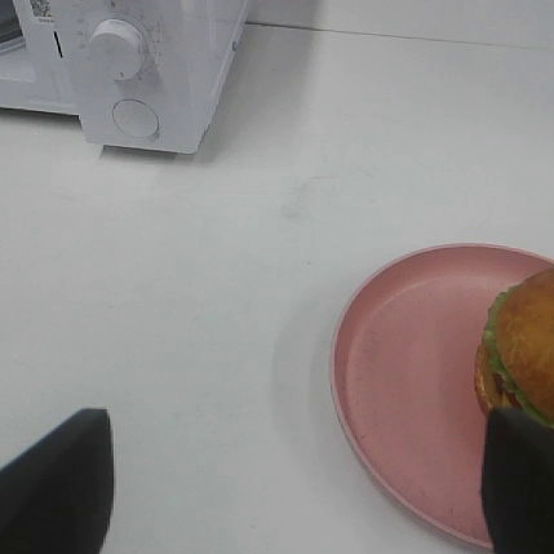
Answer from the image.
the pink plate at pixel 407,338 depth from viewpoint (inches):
16
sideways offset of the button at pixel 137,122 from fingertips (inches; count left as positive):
5
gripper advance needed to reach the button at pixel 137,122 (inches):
16
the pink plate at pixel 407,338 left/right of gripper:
right
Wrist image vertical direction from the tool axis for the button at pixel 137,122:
up
